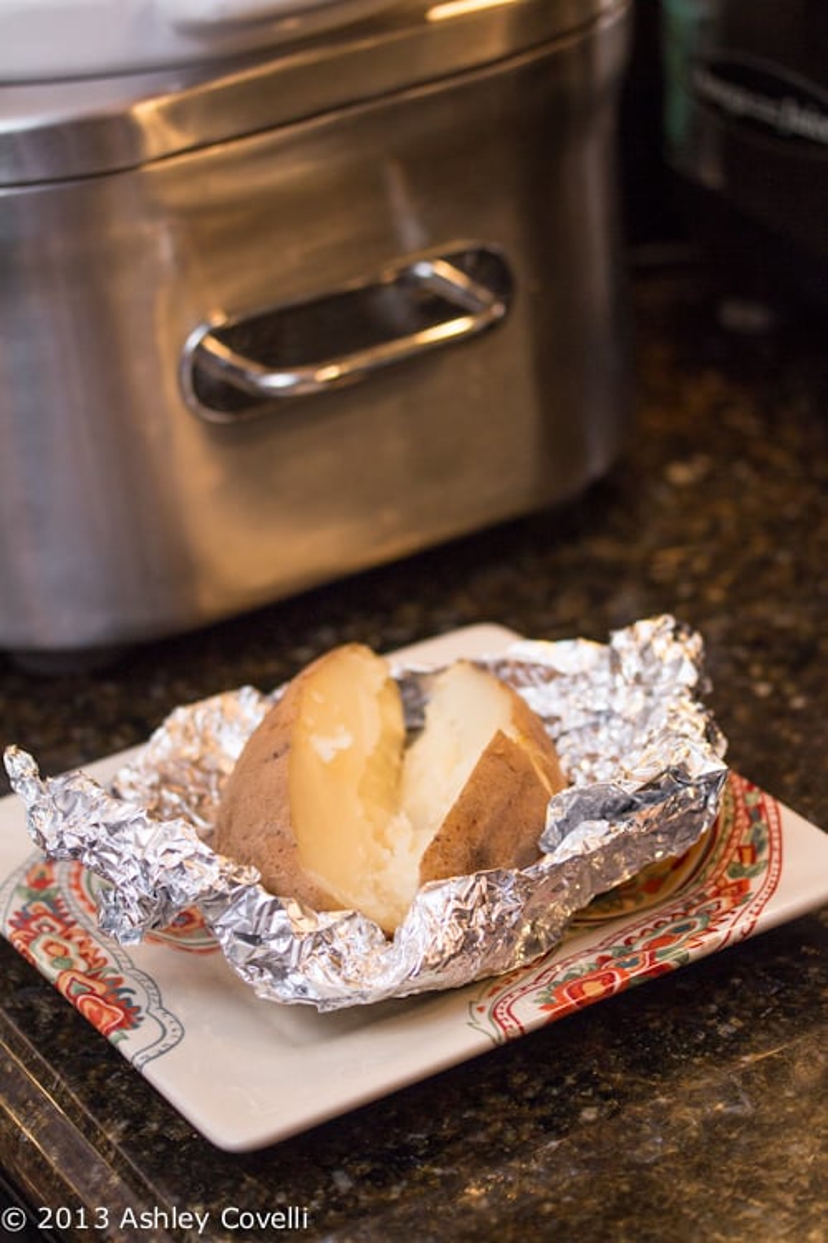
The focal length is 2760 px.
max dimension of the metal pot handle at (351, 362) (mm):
107
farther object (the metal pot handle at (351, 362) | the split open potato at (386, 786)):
metal pot handle
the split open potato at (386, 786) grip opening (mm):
91
